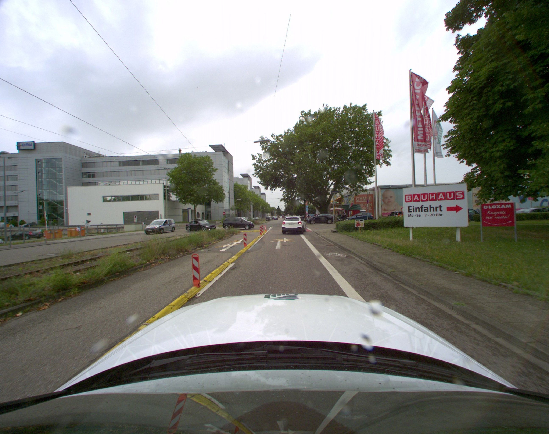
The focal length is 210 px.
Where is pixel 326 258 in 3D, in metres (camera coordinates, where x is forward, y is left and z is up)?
(7.61, -1.79, -1.56)

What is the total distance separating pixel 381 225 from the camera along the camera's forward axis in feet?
54.5

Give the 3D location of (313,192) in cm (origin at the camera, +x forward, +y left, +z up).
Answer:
(4168, -719, 464)

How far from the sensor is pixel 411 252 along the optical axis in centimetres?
696

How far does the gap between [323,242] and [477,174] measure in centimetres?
1065

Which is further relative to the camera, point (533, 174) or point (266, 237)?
point (266, 237)

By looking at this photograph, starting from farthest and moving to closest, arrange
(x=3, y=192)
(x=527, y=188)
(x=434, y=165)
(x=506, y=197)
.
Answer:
(x=3, y=192) → (x=434, y=165) → (x=506, y=197) → (x=527, y=188)

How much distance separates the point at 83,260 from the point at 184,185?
4439 cm

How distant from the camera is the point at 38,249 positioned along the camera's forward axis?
13323 mm

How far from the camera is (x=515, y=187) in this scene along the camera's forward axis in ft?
36.8

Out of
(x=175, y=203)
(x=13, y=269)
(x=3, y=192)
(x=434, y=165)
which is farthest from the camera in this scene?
(x=3, y=192)

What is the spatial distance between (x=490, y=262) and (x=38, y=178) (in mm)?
109399

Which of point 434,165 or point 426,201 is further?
point 434,165

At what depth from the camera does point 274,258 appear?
7.73 m

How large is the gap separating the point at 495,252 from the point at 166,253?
11.7 m

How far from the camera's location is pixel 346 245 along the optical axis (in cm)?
1001

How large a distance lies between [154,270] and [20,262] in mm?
8124

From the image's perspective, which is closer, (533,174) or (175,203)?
(533,174)

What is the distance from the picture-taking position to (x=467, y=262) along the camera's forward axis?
5272mm

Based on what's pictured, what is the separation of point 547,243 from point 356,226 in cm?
814

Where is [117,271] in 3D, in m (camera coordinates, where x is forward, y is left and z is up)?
(5.84, 4.56, -1.56)

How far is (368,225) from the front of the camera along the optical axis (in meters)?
17.0

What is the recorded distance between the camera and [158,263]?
7546 mm
